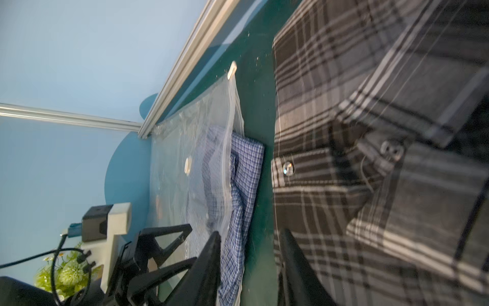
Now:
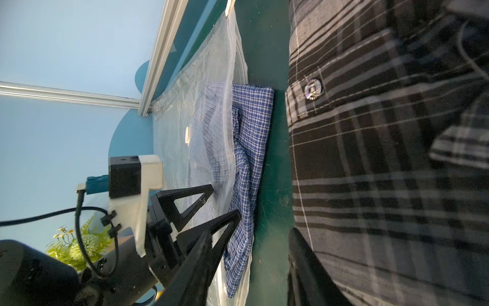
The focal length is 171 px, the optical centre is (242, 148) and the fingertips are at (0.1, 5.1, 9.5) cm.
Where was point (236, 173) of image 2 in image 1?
[231, 211]
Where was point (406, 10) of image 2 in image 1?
[339, 137]
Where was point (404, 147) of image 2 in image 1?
[337, 221]
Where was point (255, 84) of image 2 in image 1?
[250, 138]
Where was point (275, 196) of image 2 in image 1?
[263, 233]
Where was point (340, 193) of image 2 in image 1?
[304, 245]
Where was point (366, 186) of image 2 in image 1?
[319, 241]
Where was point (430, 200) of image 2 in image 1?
[352, 256]
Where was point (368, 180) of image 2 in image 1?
[320, 238]
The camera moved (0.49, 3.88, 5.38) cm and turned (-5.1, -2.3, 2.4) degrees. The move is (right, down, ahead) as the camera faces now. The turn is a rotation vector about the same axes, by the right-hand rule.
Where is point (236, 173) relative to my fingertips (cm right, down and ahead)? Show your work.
Match in image 1: (231, 211)
Lens distortion: small, but non-square pixels can throw off triangulation
Estimated depth ≈ 23.0 cm
Right of the camera ≈ -0.9 cm
Down from the camera ≈ 3.1 cm
From the fingertips = (right, down, depth) - fingertips = (-0.9, 3.1, 23.0) - (0.1, 5.1, 9.5) = (-1.0, -2.0, 13.5) cm
Would the fingertips close on that exact spot? no
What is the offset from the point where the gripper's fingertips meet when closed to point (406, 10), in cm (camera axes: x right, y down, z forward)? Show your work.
Match in image 1: (339, 137)
Lens distortion: small, but non-square pixels can throw off triangulation
Estimated depth ≈ 8.2 cm
Right of the camera ≈ 7.8 cm
Down from the camera ≈ -6.1 cm
From the fingertips = (right, down, depth) - fingertips = (7.8, -6.1, 8.2) - (0.1, 5.1, 9.5) = (7.7, -11.2, -1.3) cm
Would the fingertips close on that exact spot? no
